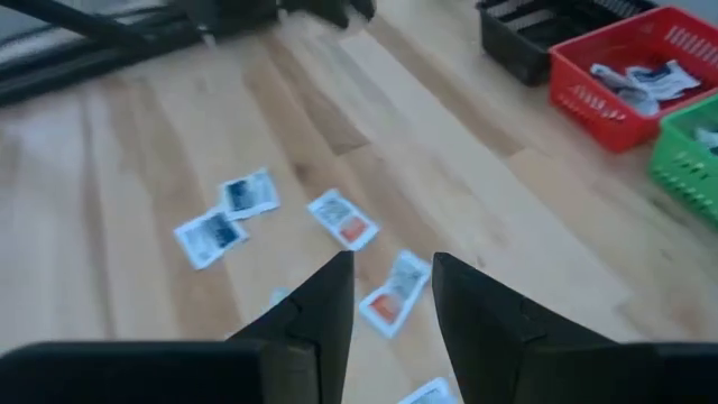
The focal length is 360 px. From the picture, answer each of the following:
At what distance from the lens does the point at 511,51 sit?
388mm

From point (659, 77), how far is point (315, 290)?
1.530 feet

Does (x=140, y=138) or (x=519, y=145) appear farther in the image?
(x=140, y=138)

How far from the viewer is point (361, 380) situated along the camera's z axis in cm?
24.2

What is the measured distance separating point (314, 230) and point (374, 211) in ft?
0.177

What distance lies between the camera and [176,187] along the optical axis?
350 mm

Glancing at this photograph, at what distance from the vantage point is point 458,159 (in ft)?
1.137

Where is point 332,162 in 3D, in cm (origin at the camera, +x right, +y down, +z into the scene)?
(-2.6, -4.0, 35.6)

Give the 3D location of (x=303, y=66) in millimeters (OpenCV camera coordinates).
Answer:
(-69, -168, 450)

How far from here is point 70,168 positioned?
376mm

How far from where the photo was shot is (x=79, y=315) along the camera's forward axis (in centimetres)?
28.2

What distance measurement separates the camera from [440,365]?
0.245 meters

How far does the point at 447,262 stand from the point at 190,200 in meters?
0.304

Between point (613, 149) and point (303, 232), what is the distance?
11.48 inches

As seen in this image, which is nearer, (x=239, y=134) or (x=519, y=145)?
(x=519, y=145)

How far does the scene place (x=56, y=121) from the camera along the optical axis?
0.422 metres

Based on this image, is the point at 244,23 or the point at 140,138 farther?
the point at 244,23

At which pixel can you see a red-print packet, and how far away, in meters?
[394,291], 0.275 meters
